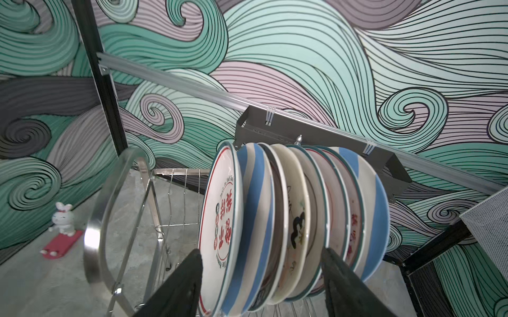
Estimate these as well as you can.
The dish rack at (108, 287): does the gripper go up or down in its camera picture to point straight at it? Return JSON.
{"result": "down"}
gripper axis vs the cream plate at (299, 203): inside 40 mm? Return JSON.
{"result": false}
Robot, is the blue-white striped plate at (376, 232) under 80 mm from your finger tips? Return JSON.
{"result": false}
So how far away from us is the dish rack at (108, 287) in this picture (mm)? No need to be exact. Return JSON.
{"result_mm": 179}
